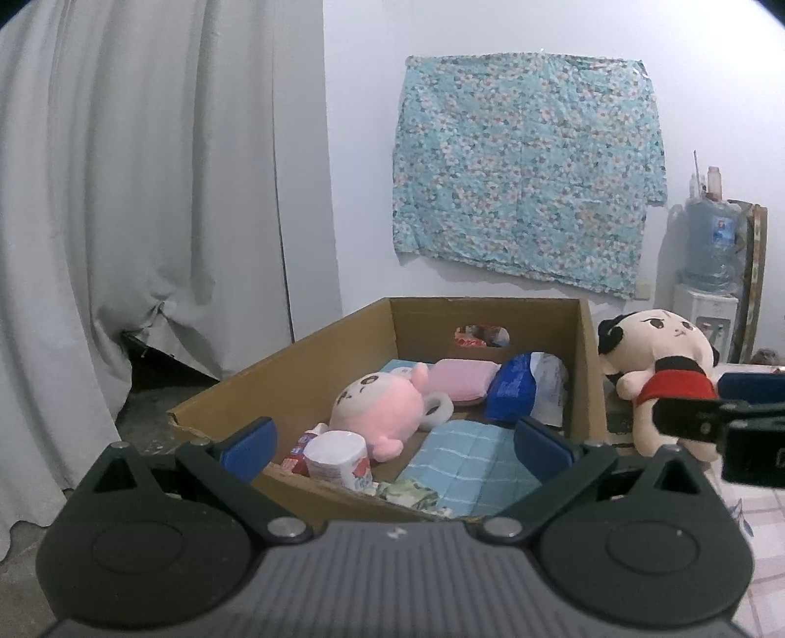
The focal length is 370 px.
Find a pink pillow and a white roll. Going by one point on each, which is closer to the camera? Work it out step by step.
Pink pillow: at (461, 381), depth: about 42.4 cm
White roll: at (339, 457), depth: about 25.1 cm
Compare the depths: 25.1 < 42.4
Closer: white roll
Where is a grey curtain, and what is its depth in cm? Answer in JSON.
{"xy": [123, 197], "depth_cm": 103.0}
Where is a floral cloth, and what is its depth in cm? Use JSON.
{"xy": [525, 167], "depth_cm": 149.2}
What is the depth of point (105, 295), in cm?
105.9
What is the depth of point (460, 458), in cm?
30.4
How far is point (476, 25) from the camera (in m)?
1.403
